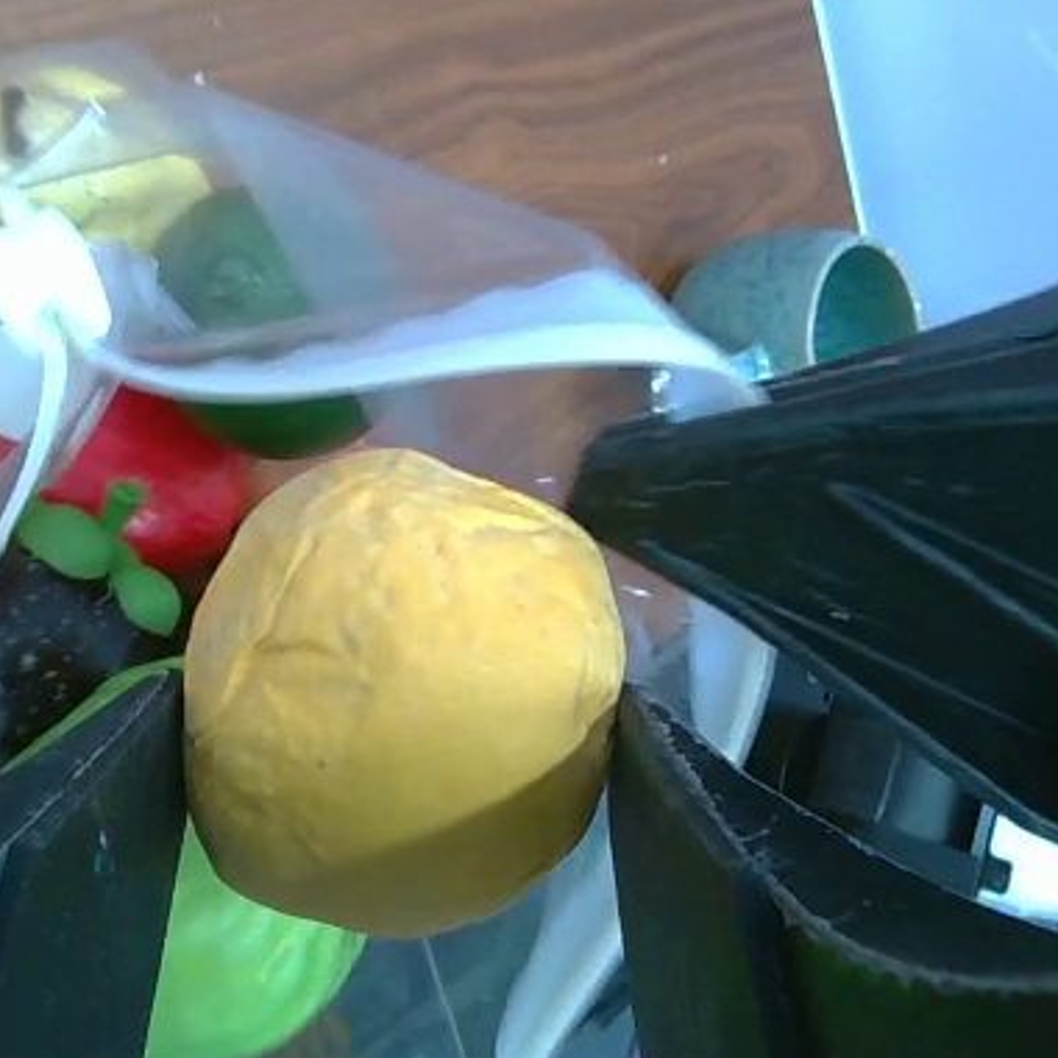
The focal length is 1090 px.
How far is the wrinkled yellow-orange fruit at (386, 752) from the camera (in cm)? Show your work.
Real span ≈ 5.5 cm
Edge pixels: (347, 928), (450, 466)
Span in the image = √((450 − 347)² + (928 − 466)²) = 473 px
Depth = focal length × real span ÷ span in the image = 1090 × 5.5 ÷ 473 = 12.7 cm
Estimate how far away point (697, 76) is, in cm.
51.3
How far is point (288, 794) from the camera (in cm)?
11.9
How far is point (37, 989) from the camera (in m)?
0.085
